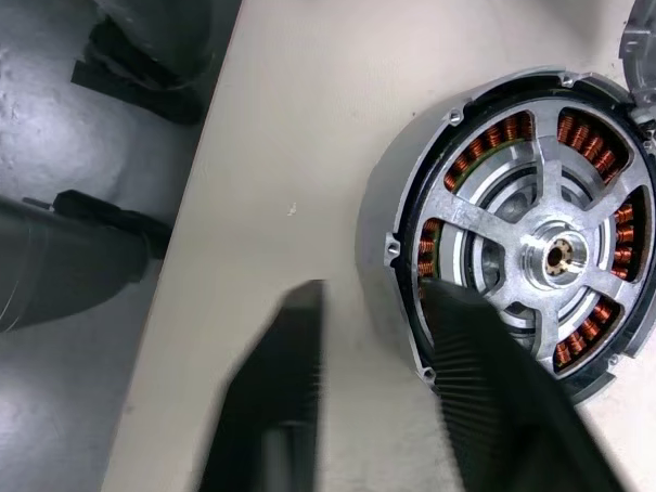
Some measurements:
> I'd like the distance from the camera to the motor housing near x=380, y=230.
Seen from the camera, the motor housing near x=380, y=230 lies at a depth of 10.7 centimeters.
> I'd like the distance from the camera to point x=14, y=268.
Seen from the camera, point x=14, y=268 lies at a depth of 21.8 centimeters.
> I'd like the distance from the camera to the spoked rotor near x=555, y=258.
Seen from the camera, the spoked rotor near x=555, y=258 lies at a depth of 11.5 centimeters.
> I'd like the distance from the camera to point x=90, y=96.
Seen from the camera, point x=90, y=96 lies at a depth of 66.8 centimeters.
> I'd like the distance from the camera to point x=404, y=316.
Seen from the camera, point x=404, y=316 lies at a depth of 10.5 centimeters.
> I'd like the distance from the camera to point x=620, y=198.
Seen from the camera, point x=620, y=198 lies at a depth of 12.1 centimeters.
